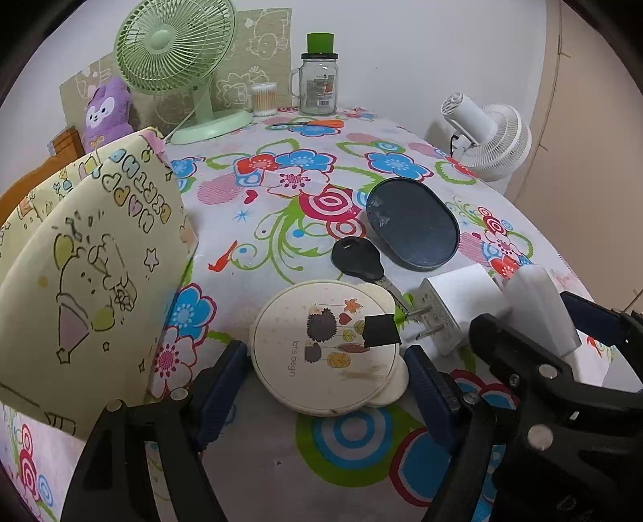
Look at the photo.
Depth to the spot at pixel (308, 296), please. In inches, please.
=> About 5.2 inches.
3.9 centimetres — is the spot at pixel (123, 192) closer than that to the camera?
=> No.
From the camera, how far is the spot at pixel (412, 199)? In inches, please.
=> About 6.4 inches.
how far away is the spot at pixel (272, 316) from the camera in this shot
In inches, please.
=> About 4.9 inches.
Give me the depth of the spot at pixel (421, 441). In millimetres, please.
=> About 91 millimetres.
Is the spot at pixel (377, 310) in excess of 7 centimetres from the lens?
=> Yes.
